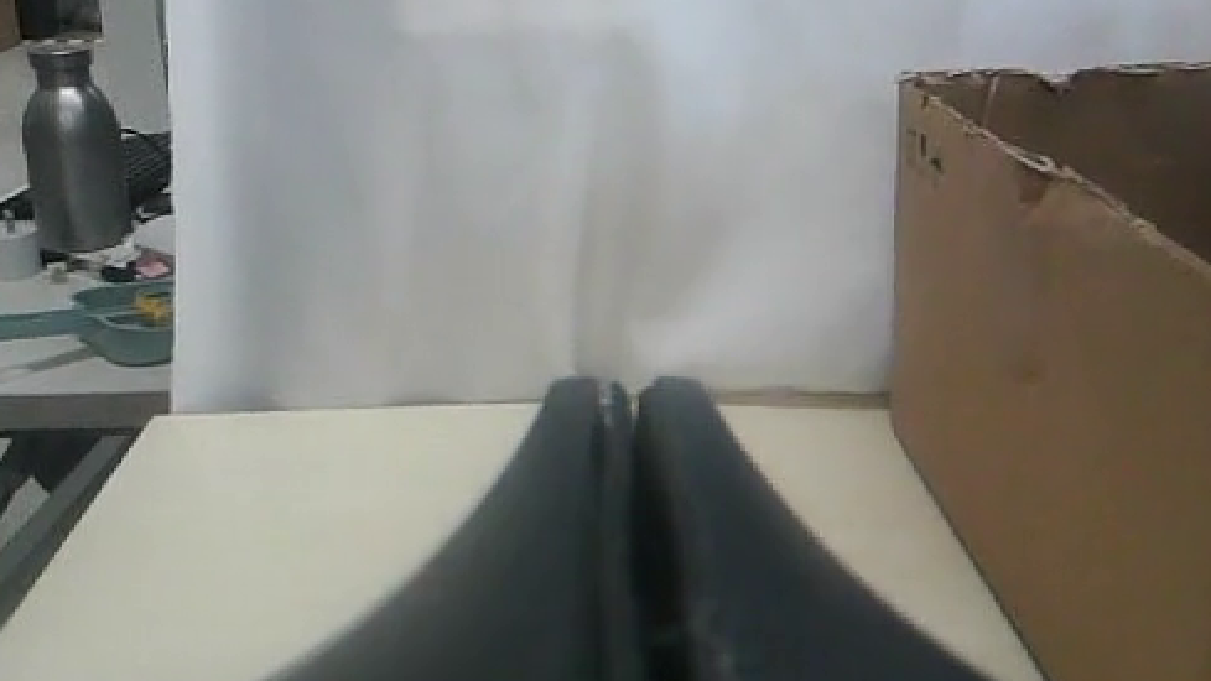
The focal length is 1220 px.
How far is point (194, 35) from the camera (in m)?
0.686
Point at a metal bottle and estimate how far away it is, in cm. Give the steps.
Location: (70, 127)
Edges: (59, 45), (86, 252)
Span in the image = √((86 − 59)² + (252 − 45)²) = 209 px
Real span ≈ 18.9 cm
Depth = focal length × real span ÷ span in the image = 1220 × 18.9 ÷ 209 = 110.3 cm
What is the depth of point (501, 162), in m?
0.707
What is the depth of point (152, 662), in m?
0.500
